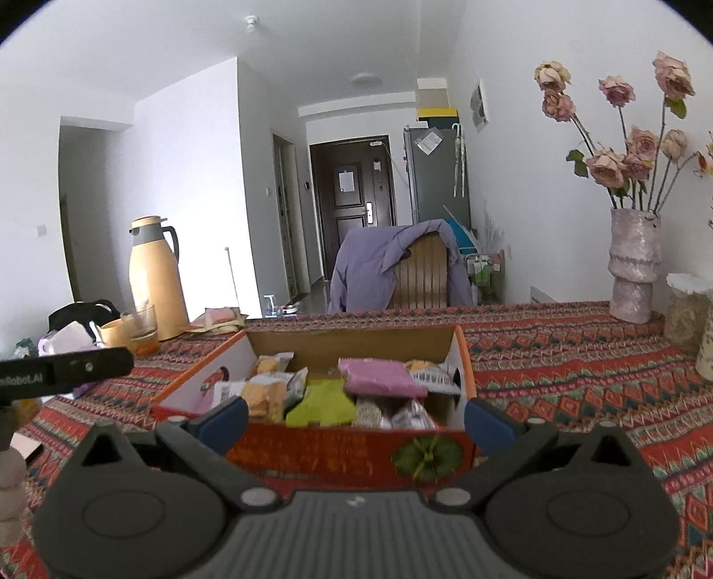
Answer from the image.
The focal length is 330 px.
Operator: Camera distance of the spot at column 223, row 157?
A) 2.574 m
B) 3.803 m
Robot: A)
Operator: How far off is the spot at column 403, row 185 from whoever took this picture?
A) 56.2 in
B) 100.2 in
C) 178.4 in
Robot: C)
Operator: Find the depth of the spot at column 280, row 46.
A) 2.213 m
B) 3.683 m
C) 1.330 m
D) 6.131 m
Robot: A)
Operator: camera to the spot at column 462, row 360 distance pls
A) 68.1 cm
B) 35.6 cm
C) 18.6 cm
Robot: B)
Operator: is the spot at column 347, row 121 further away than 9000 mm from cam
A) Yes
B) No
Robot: B)
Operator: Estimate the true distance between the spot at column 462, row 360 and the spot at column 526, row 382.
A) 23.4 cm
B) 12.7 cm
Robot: B)
